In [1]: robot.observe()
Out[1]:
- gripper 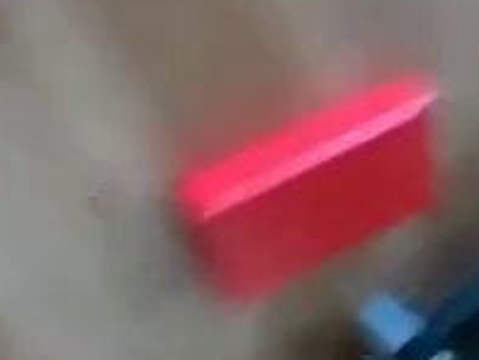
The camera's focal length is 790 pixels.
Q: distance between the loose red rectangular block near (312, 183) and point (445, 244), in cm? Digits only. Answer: 7.6
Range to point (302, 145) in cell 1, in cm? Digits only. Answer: 18.9
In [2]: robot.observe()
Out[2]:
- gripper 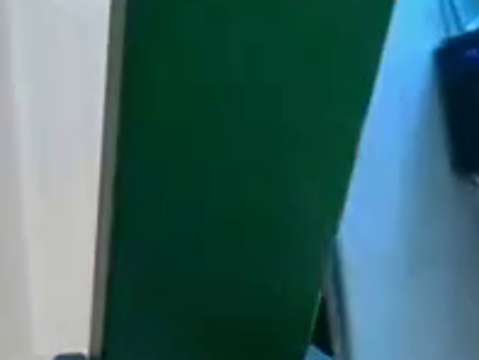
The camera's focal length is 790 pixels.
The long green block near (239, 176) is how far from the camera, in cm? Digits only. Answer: 8.2
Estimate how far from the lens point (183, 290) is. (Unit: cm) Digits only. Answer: 8.6
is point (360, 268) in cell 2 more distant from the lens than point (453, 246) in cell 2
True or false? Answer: False.
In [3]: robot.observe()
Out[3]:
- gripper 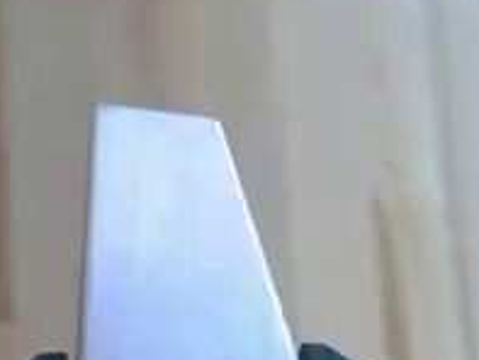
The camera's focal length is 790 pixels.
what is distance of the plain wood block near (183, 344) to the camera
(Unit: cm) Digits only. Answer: 10.2
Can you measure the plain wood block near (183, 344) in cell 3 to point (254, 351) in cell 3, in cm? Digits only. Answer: 0.9
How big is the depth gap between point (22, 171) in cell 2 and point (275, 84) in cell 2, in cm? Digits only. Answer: 23.9
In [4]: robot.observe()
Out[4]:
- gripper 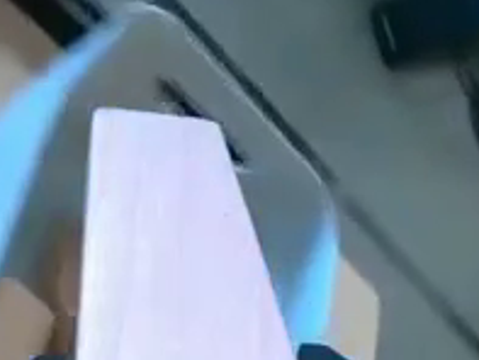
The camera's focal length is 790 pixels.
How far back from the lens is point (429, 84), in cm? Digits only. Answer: 375.9
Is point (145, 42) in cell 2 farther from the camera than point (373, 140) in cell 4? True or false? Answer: False.
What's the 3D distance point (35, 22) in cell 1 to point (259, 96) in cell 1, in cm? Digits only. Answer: 5.7
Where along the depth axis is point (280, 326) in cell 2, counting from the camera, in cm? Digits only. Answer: 9.1
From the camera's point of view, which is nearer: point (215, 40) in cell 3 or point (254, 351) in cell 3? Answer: point (254, 351) in cell 3
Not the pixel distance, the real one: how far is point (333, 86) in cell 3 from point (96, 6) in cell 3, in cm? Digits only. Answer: 12.5
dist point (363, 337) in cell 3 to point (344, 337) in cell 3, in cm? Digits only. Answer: 1.1
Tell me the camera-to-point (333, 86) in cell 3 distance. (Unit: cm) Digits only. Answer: 40.6
